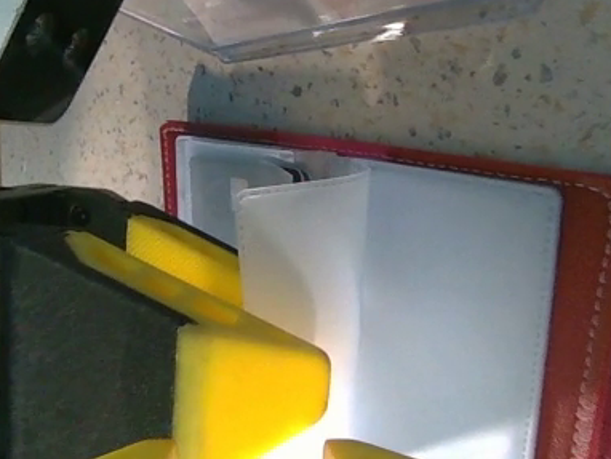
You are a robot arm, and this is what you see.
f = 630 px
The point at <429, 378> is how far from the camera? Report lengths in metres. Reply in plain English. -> From where the picture was taken, the point at <429, 378> is about 0.156 metres away.
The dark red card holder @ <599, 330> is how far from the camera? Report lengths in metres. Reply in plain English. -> From where the picture was taken, the dark red card holder @ <599, 330> is about 0.127 metres away.
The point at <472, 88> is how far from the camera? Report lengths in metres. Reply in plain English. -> From where the picture was taken, the point at <472, 88> is about 0.145 metres away.
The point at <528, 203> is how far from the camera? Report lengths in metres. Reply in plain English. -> From where the picture was taken, the point at <528, 203> is about 0.131 metres away.
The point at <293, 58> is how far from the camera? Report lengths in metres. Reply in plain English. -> From where the picture was taken, the point at <293, 58> is about 0.182 metres away.
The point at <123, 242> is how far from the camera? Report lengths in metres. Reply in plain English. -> From where the picture was taken, the point at <123, 242> is about 0.161 metres away.
